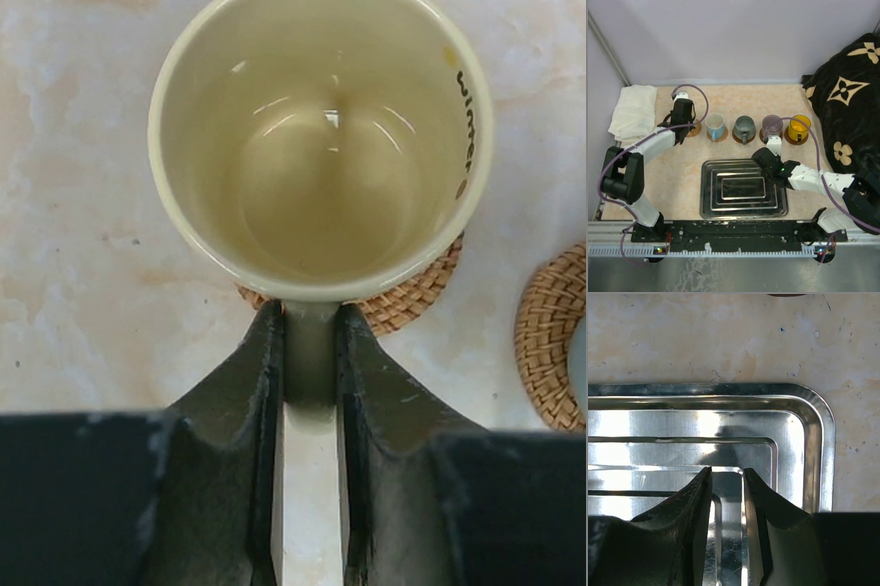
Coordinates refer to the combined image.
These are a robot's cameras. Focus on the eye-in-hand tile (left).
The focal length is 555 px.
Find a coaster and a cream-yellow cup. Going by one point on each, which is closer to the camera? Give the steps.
Coaster: pixel (418, 300), depth ≈ 23.2 cm
Cream-yellow cup: pixel (319, 119), depth ≈ 16.2 cm
Comparison: 16.2 < 23.2
Answer: cream-yellow cup
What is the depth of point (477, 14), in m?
0.241
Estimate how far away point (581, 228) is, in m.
0.233
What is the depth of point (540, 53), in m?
0.239
